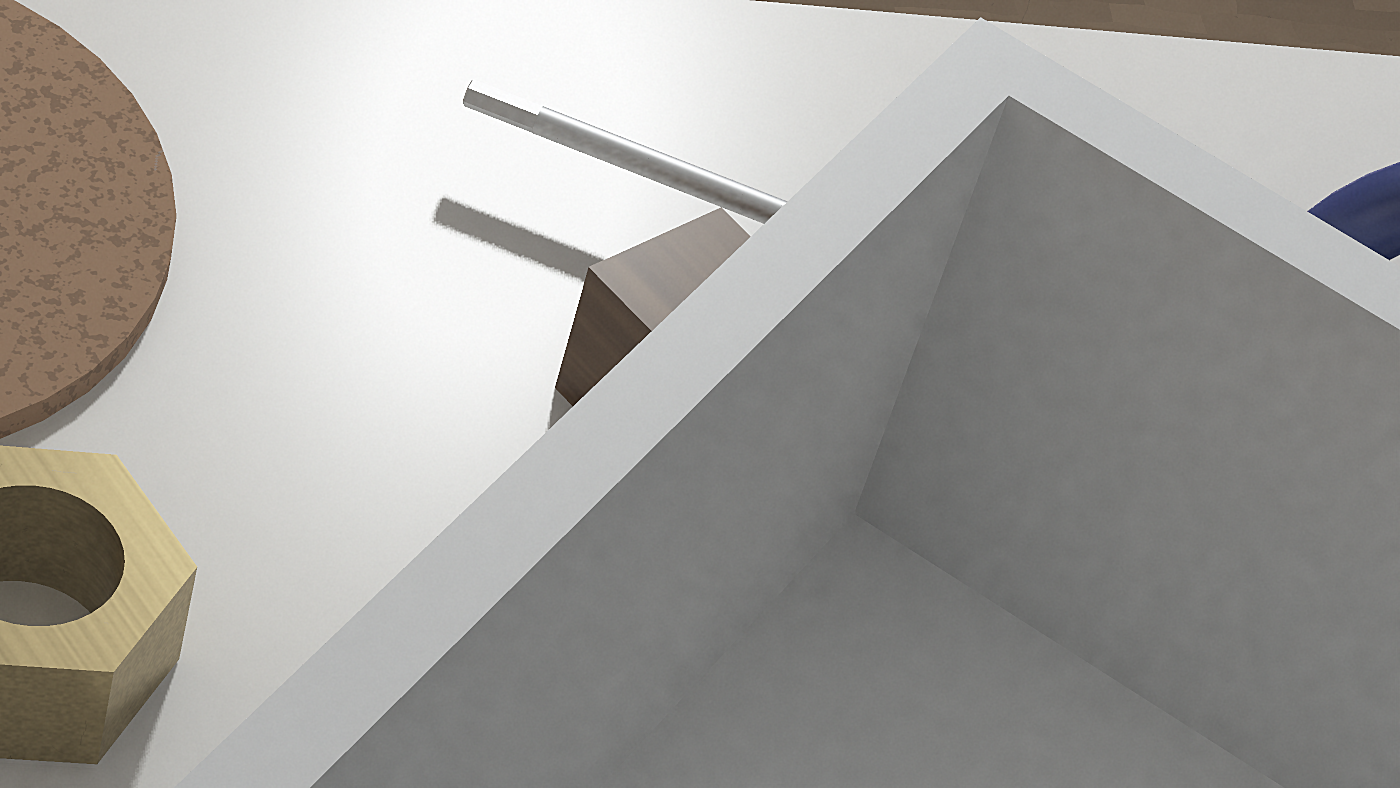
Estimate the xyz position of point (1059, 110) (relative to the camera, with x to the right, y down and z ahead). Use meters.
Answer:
(0.040, -0.032, 0.455)

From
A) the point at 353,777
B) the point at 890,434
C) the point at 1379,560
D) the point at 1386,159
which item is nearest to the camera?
the point at 353,777

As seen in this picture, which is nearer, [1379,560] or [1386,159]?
[1379,560]

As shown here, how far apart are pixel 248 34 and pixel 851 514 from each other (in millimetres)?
110

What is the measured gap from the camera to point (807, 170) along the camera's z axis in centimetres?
55.2

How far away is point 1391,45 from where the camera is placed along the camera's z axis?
6.859ft

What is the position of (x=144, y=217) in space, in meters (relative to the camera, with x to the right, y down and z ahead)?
(-0.070, -0.022, 0.513)

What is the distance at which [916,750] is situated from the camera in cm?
48.2

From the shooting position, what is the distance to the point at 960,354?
481 mm

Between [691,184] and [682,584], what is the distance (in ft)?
0.305

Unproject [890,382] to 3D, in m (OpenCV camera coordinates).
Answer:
(0.023, -0.001, 0.483)

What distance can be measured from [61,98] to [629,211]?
76 mm

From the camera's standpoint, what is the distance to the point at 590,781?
0.462 meters

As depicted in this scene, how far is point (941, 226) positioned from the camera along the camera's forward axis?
46.2cm

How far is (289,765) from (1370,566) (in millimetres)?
148

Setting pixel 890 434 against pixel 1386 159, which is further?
pixel 1386 159

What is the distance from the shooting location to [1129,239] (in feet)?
1.499

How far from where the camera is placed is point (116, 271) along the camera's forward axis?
50.5 centimetres

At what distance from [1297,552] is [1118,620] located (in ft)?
0.099

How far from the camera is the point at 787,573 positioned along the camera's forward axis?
1.614ft

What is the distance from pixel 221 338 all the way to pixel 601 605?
0.102 m

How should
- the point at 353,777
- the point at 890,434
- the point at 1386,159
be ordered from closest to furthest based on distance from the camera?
the point at 353,777
the point at 890,434
the point at 1386,159
